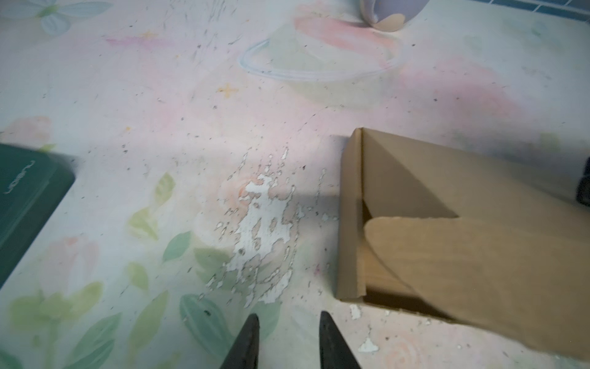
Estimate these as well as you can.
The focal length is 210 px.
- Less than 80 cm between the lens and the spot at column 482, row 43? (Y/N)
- Y
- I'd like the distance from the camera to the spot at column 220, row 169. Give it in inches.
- 8.2 in
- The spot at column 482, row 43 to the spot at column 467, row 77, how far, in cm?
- 12.4 cm
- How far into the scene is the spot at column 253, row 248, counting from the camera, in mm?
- 181 mm
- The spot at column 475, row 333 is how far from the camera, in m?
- 0.176 m
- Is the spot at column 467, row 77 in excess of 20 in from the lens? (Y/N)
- N
